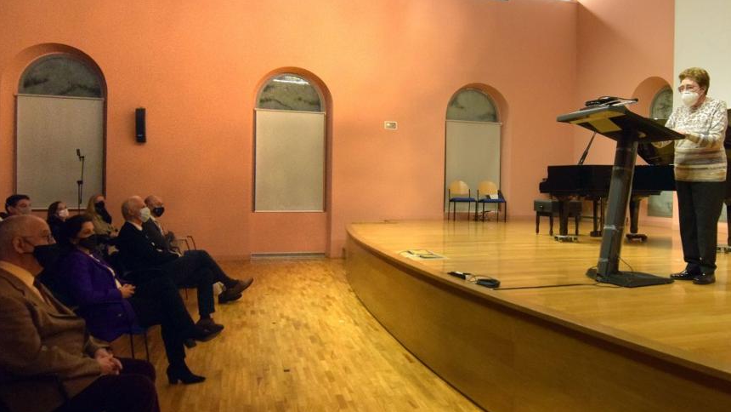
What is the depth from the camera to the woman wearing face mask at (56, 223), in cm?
521.5
